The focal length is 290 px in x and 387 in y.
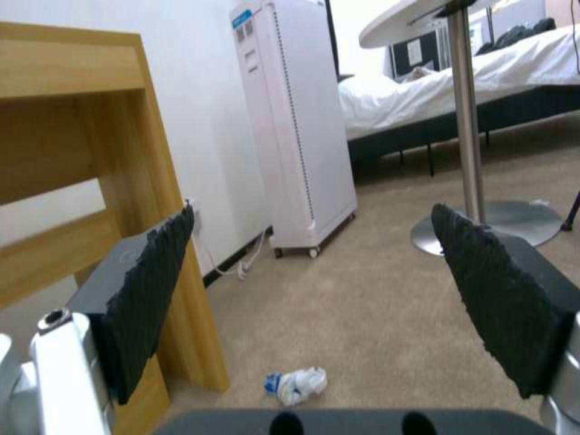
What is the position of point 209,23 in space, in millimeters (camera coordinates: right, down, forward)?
(-490, -851, 1724)

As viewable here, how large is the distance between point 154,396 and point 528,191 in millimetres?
1697

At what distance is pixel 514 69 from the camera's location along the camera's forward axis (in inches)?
68.11

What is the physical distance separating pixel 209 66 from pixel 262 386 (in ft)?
4.623

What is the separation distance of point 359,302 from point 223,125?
1177mm

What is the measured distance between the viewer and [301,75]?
139.2cm

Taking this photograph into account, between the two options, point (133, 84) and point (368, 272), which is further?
point (368, 272)

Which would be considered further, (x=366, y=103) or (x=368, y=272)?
(x=366, y=103)

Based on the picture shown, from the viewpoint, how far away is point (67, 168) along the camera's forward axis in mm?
818

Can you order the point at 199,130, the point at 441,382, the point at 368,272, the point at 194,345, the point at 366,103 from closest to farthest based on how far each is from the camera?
1. the point at 441,382
2. the point at 194,345
3. the point at 368,272
4. the point at 199,130
5. the point at 366,103

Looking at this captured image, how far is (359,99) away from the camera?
2.296 m

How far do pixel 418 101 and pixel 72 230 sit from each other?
2.081 m

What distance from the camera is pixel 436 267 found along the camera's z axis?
1.063 m

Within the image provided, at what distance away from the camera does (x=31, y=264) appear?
0.624 metres

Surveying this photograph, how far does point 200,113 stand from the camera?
5.377ft

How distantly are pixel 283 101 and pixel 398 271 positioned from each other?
2.450ft

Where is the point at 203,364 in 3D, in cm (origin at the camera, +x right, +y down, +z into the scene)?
(-25.9, 33.3, 84.8)

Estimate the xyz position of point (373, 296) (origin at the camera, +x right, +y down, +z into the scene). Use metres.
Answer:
(0.291, 0.221, 1.034)

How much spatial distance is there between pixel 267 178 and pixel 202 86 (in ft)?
1.913

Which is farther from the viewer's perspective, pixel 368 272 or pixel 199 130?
pixel 199 130

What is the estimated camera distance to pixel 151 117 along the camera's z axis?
2.309ft

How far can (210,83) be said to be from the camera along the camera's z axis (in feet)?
5.597

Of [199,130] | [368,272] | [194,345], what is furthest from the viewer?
[199,130]
